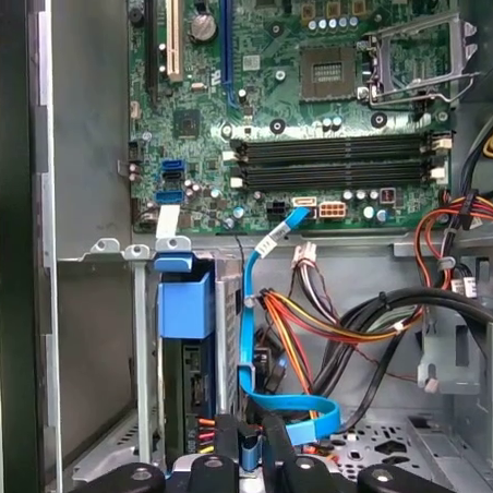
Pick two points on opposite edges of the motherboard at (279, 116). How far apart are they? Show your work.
Physical size ≈ 24.6 cm
Endpoints: (130, 116), (453, 116)
Size in pixels = 453 − 130 = 323 px
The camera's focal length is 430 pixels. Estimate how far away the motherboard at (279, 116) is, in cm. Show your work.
Depth = focal length × physical size ÷ size in pixels = 430 × 24.6 ÷ 323 = 32.7 cm
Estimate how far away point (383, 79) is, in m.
0.312
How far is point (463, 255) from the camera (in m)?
0.291
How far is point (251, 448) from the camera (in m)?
0.140
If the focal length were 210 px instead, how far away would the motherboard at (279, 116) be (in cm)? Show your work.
Depth = focal length × physical size ÷ size in pixels = 210 × 24.6 ÷ 323 = 16.0 cm
